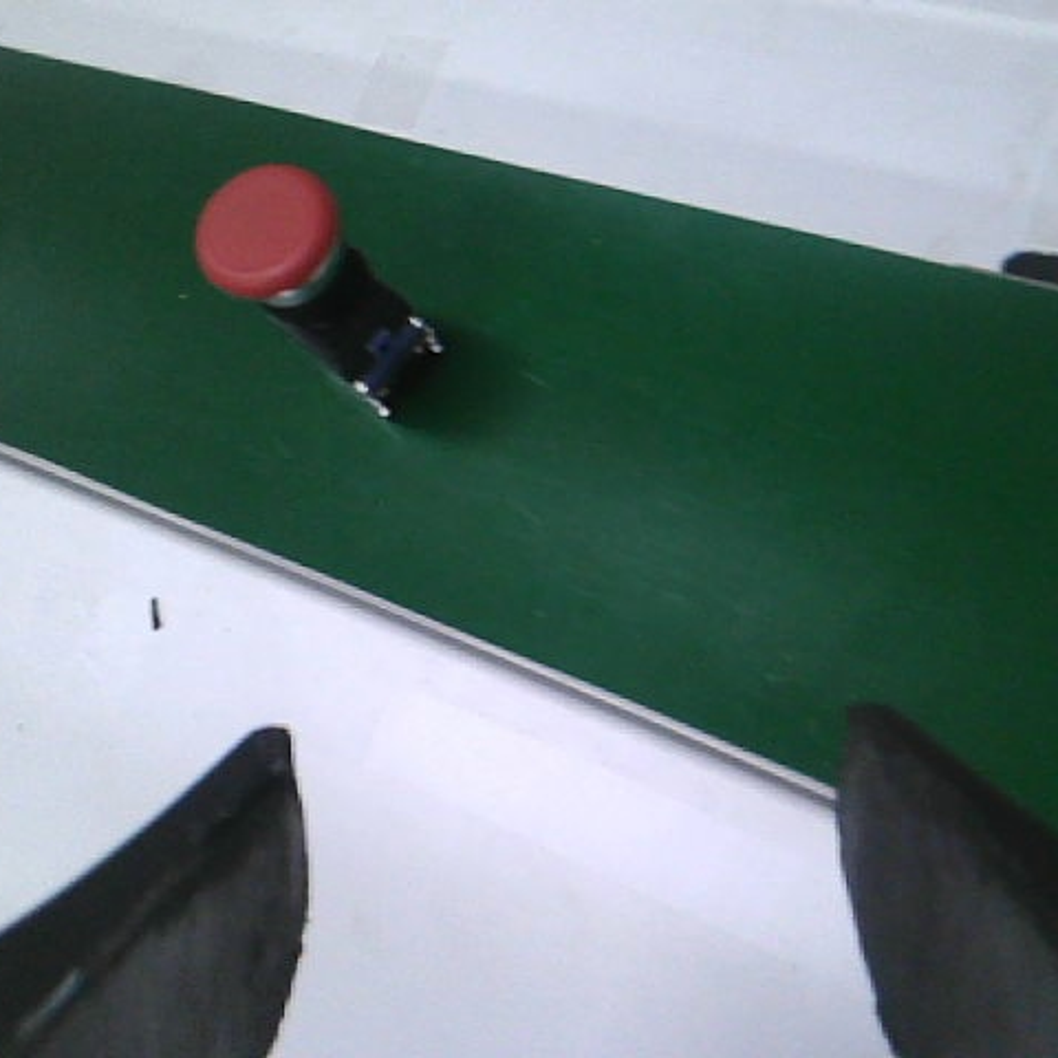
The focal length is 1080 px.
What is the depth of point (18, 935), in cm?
7.6
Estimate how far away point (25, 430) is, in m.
0.361
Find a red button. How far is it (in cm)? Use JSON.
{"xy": [270, 225], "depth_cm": 25.2}
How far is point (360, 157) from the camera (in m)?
0.370
